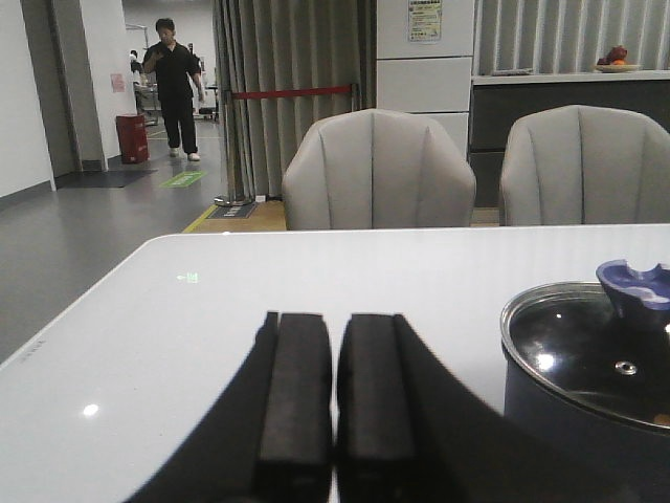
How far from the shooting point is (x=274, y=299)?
638mm

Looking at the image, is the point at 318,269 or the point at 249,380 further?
the point at 318,269

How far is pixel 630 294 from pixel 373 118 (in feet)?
3.70

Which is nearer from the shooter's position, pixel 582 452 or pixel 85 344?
pixel 582 452

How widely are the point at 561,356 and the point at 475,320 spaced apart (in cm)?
25.0

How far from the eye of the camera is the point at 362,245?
2.689ft

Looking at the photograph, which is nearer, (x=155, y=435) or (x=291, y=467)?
(x=291, y=467)

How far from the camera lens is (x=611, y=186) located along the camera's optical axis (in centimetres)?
128.0

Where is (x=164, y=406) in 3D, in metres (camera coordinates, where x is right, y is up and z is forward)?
(-0.145, -0.150, 0.437)

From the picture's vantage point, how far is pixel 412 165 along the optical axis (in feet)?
4.32

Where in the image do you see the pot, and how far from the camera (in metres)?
(586, 402), 0.282 metres

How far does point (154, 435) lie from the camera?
0.40 meters

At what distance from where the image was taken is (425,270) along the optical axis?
2.339ft

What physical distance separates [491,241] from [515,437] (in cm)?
78.0

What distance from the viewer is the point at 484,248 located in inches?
30.99

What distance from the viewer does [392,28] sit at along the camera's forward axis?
2938 millimetres

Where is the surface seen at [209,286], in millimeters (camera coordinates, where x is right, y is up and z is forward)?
(-167, -77, 682)

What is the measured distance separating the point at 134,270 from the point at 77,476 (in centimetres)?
40.8
